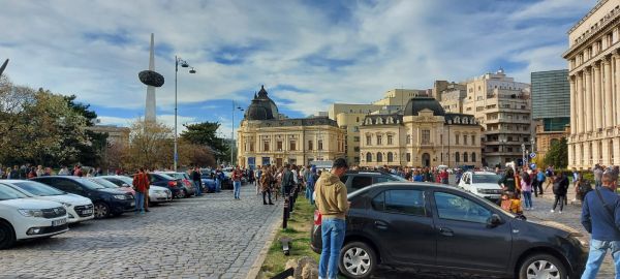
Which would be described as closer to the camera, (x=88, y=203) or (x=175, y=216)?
(x=88, y=203)

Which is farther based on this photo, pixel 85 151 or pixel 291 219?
pixel 85 151

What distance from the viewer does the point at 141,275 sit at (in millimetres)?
7836

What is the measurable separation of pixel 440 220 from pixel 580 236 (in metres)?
2.07

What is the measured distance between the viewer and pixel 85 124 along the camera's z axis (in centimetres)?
5250

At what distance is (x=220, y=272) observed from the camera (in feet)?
26.7

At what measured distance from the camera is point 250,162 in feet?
220

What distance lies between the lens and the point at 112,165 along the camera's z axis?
198 feet

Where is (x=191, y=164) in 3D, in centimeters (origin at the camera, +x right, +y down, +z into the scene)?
(-1729, 370, 7219)

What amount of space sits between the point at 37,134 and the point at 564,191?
3029 cm

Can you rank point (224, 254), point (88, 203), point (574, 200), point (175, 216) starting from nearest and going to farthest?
1. point (224, 254)
2. point (88, 203)
3. point (175, 216)
4. point (574, 200)

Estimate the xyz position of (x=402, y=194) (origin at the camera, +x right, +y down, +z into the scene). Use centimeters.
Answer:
(149, 89, 793)

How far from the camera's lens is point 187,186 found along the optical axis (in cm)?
2708

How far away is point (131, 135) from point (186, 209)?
3916cm

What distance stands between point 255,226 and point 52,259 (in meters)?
5.86

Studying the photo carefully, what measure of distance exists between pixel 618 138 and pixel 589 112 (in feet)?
47.5

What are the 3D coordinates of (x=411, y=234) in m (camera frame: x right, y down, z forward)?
(1.57, 1.46, 7.61)

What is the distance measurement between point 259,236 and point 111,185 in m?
9.67

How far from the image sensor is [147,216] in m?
17.1

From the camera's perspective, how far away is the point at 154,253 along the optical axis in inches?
383

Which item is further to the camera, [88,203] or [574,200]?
[574,200]

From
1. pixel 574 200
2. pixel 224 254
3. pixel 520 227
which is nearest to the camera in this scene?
pixel 520 227

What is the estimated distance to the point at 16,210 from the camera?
1081cm
